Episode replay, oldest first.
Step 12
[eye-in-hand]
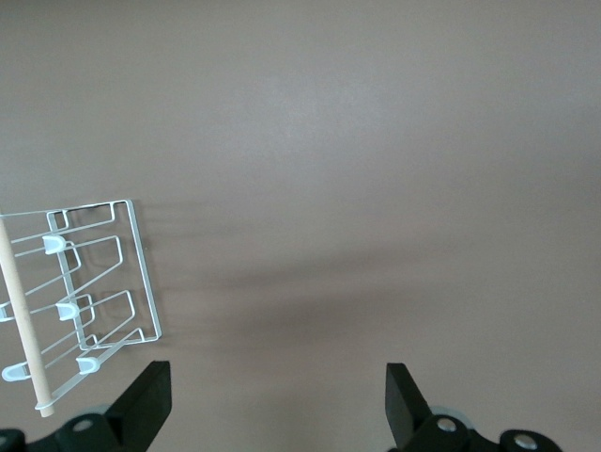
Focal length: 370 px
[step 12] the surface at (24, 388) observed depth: 618mm
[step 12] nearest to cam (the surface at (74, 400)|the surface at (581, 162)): the surface at (581, 162)
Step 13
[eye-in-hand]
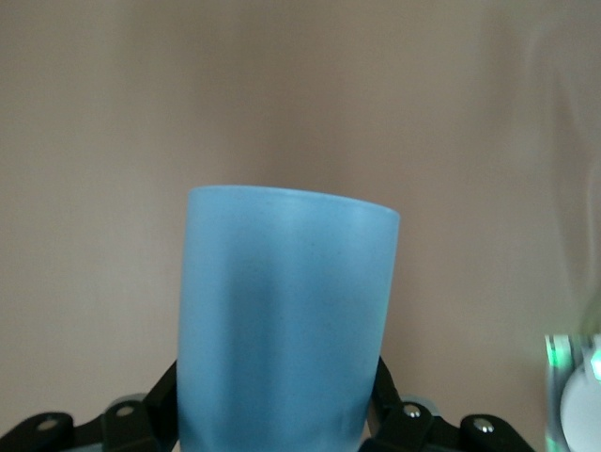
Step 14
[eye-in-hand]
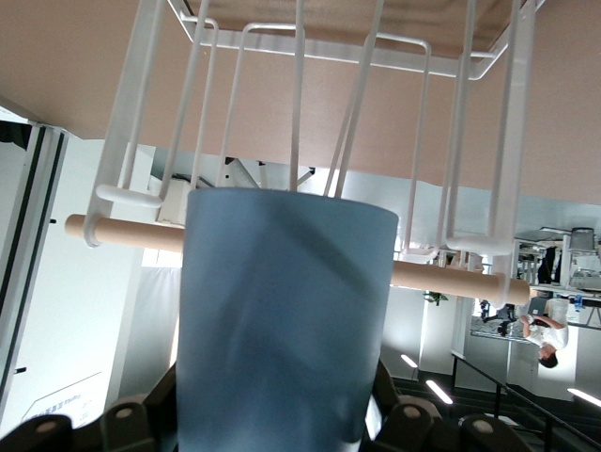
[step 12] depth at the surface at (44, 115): 544mm
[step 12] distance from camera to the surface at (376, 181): 538mm
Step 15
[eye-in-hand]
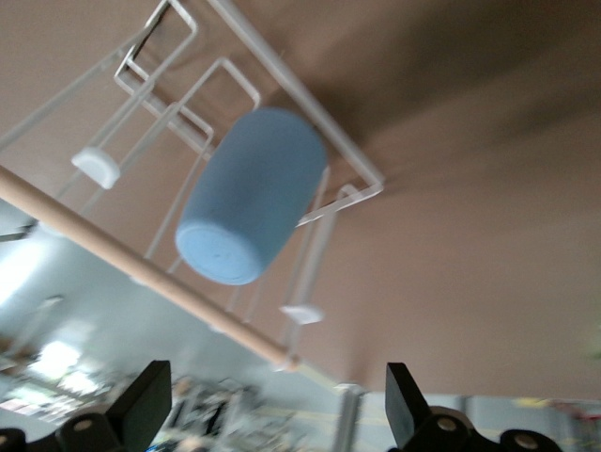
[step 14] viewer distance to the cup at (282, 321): 93mm
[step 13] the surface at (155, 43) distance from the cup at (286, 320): 451mm
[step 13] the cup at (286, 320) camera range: 99mm
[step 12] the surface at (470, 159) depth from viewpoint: 527mm
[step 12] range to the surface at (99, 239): 569mm
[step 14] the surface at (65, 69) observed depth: 383mm
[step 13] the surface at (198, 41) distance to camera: 448mm
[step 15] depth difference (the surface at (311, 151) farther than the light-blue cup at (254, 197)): 47mm
